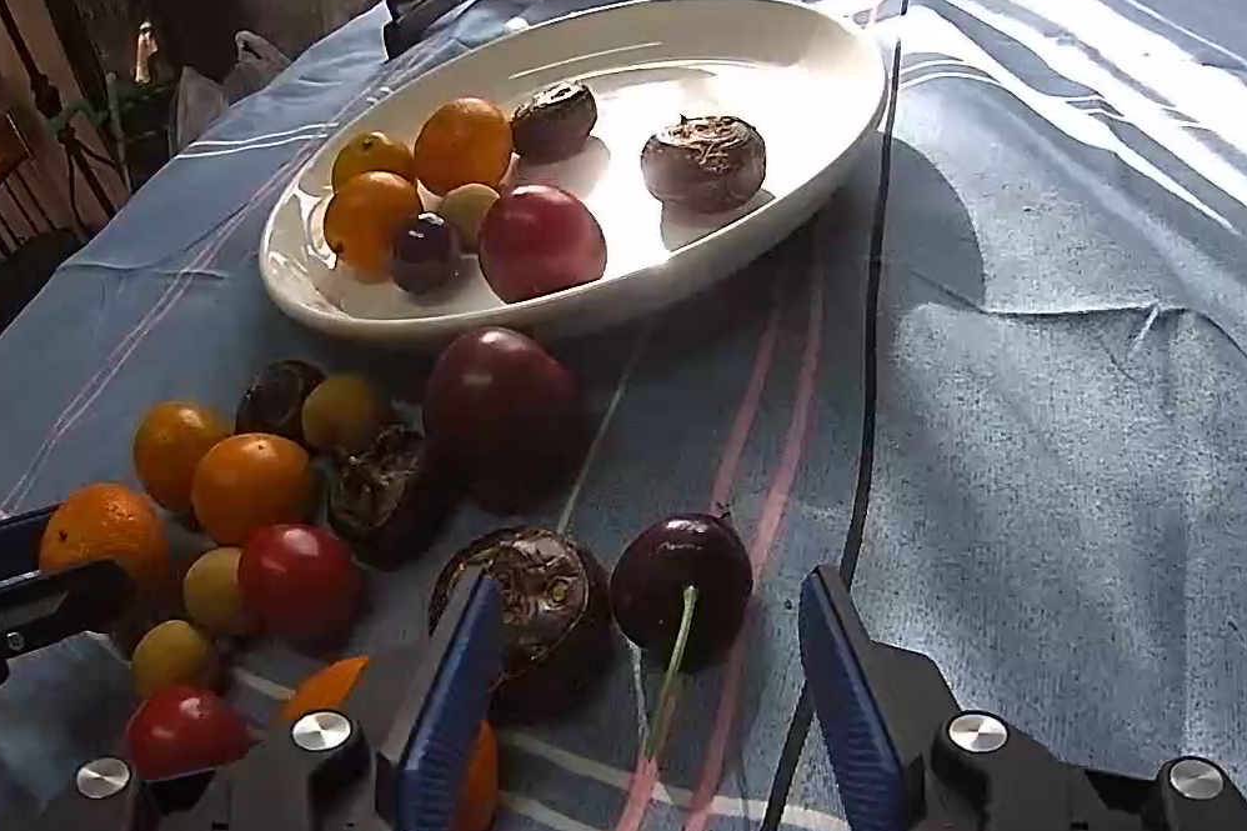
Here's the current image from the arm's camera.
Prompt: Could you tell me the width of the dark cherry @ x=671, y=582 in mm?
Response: 29 mm.

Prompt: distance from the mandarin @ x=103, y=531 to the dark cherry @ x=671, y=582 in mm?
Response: 160 mm.

